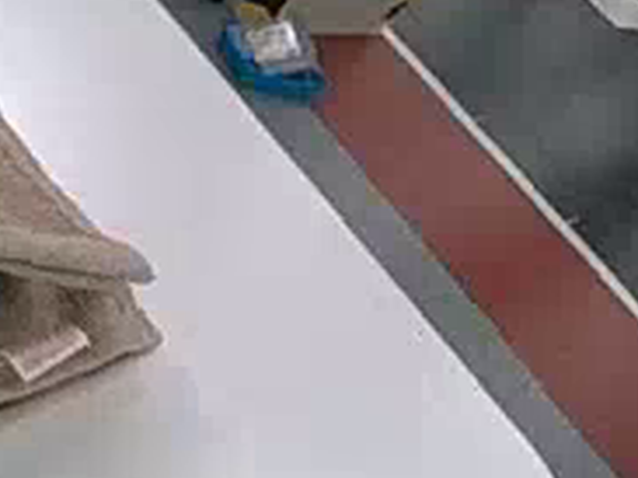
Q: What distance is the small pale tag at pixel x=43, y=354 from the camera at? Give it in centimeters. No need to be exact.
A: About 24 centimeters
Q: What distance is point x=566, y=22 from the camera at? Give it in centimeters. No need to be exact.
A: About 520 centimeters
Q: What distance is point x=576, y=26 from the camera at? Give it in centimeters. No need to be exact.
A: About 528 centimeters
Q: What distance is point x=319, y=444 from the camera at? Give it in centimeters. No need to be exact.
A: About 31 centimeters
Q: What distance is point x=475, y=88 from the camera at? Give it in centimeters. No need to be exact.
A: About 329 centimeters
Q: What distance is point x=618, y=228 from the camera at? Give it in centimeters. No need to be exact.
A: About 318 centimeters
